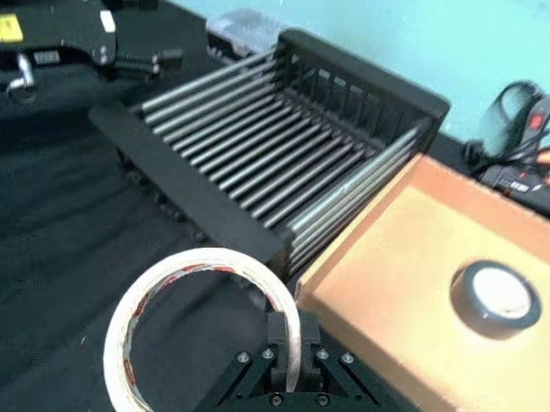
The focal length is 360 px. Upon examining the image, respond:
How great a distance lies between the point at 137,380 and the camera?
0.248 metres

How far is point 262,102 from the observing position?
0.457 meters

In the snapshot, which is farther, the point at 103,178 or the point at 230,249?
the point at 103,178

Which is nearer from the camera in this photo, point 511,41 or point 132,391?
point 132,391

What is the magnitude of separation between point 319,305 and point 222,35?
0.422m

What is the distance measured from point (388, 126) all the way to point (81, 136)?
13.89 inches

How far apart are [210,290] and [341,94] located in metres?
0.265

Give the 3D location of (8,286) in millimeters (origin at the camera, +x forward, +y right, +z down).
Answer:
(291, -219, 66)

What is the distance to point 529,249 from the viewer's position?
0.332 meters

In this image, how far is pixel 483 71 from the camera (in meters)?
0.384

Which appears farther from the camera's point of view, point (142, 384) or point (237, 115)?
point (237, 115)

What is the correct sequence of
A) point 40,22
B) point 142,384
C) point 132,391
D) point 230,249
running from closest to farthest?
point 132,391, point 230,249, point 142,384, point 40,22

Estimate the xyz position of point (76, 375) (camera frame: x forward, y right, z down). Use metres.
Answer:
(0.248, -0.140, 0.120)

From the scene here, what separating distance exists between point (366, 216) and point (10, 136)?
16.27 inches

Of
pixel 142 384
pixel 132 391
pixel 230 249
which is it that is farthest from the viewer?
pixel 142 384

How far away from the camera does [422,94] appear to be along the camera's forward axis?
1.140 ft

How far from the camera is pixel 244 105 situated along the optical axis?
0.445 meters

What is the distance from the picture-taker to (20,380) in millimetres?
244

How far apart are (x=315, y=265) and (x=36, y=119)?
1.299 feet

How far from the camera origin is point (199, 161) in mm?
383

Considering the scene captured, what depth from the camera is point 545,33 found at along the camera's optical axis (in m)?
0.330

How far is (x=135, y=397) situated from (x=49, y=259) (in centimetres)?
20.6

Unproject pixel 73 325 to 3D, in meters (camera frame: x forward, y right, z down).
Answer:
(0.271, -0.155, 0.092)
